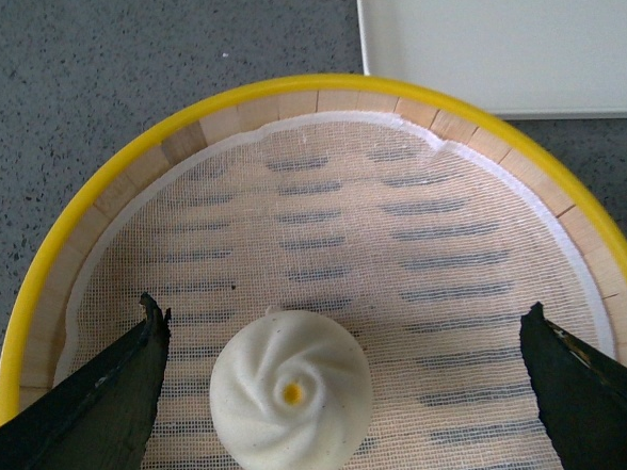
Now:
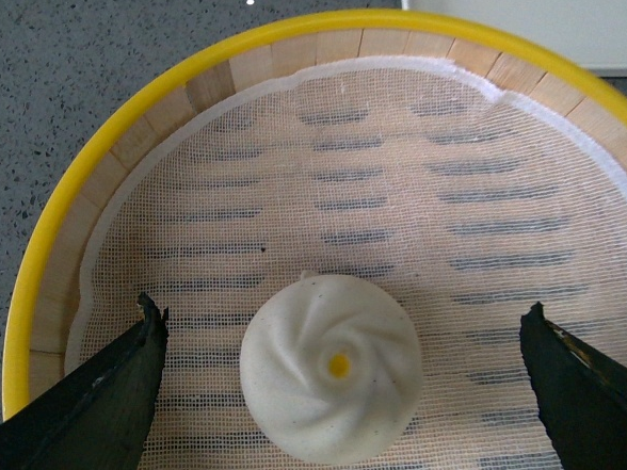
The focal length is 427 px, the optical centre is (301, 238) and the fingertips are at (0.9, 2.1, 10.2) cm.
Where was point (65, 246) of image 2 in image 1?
[53, 290]
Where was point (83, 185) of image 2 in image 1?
[69, 235]
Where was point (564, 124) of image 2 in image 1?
[498, 169]
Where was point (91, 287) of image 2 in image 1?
[76, 326]
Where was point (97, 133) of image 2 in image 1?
[83, 191]
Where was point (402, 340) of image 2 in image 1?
[351, 368]
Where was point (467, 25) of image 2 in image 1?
[408, 86]
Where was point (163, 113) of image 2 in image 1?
[141, 168]
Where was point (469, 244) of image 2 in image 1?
[419, 278]
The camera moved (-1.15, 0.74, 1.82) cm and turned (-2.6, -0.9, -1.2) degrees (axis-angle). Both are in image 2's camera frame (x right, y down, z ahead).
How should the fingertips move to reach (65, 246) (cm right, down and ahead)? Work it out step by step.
Match in image 1: (53, 290)
Lens distortion: small
With the camera's turn undone = (53, 290) rotated by (2.6, 0.9, 1.2) degrees = (62, 265)
Parallax in y = 265 - 246 = 19 px
Pixels from centre = 265 - 238 = 27 px
Depth = (focal length * move down - pixels from centre * move ahead) / parallax = (427 * 0.74 - 27 * 1.82) / 19 = (315.98 - 49.14) / 19 = 266.84 / 19 = 14.0 cm
Right of the camera = (x - centre x) * depth / focal length = (65 - 301) * 14.0 / 427 = -7.7 cm
Down from the camera = (y - centre y) * depth / focal length = (246 - 238) * 14.0 / 427 = 0.3 cm
From the fingertips = (right, down, depth) - fingertips = (-7.7, 0.3, 14.0) - (0.9, 2.1, 10.2) = (-8.6, -1.8, 3.8) cm
Between the fingers? no
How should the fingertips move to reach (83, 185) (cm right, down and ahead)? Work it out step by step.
Match in image 1: (69, 235)
Lens distortion: small
With the camera's turn undone = (69, 235) rotated by (2.6, 0.9, 1.2) degrees = (78, 211)
Parallax in y = 211 - 185 = 26 px
Pixels from centre = 211 - 238 = -27 px
Depth = (focal length * move down - pixels from centre * move ahead) / parallax = (427 * 0.74 - (-27) * 1.82) / 26 = (315.98 - (-49.14)) / 26 = 365.12 / 26 = 14.0 cm
Right of the camera = (x - centre x) * depth / focal length = (83 - 301) * 14.0 / 427 = -7.1 cm
Down from the camera = (y - centre y) * depth / focal length = (185 - 238) * 14.0 / 427 = -1.7 cm
From the fingertips = (right, down, depth) - fingertips = (-7.1, -1.7, 14.0) - (0.9, 2.1, 10.2) = (-8.0, -3.8, 3.8) cm
Between the fingers? no
